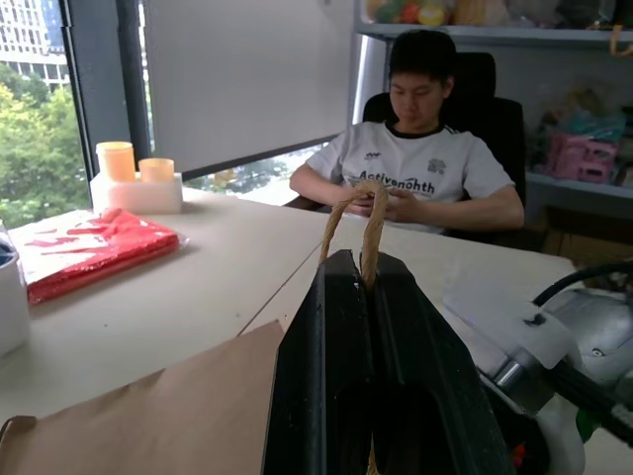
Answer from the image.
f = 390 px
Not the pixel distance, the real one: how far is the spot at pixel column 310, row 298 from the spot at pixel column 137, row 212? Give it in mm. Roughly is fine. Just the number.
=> 681
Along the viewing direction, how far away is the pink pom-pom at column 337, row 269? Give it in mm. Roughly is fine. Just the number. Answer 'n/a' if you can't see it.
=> n/a
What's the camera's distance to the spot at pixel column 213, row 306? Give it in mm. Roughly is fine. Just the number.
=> 448
